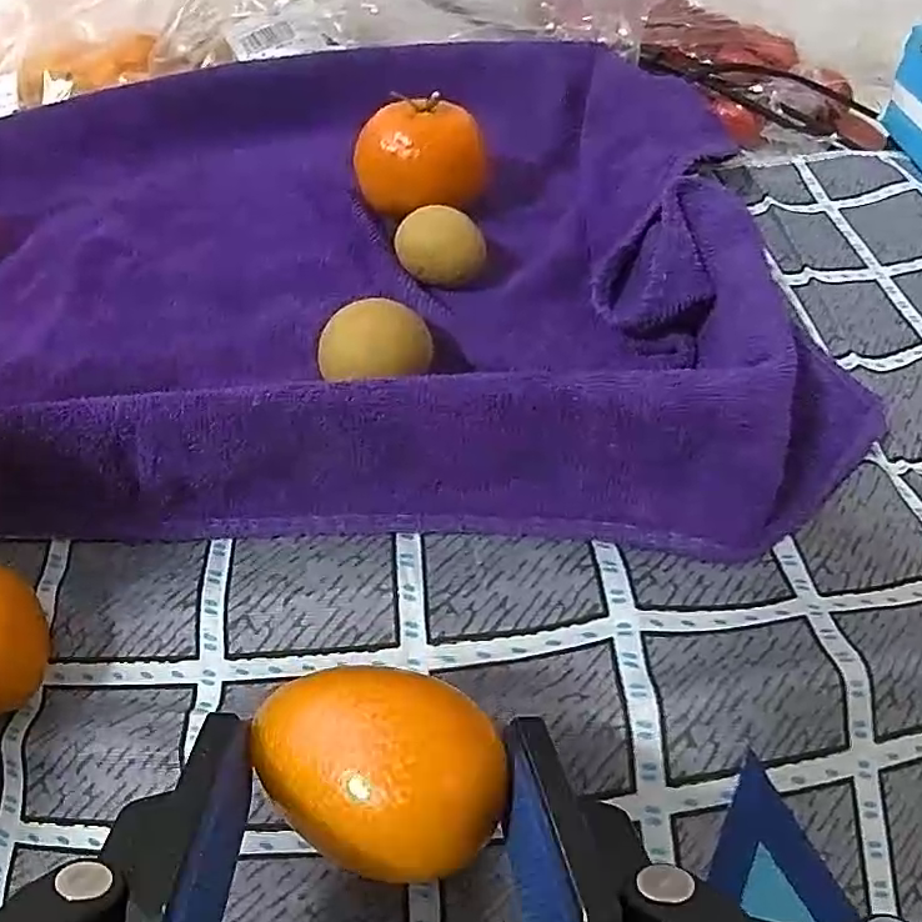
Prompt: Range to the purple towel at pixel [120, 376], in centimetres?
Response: 20.7 centimetres

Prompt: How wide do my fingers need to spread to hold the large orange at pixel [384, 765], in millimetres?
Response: 36 millimetres

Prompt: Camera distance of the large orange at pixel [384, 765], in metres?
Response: 0.101 metres

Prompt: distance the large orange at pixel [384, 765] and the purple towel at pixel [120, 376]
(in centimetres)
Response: 15.0 centimetres

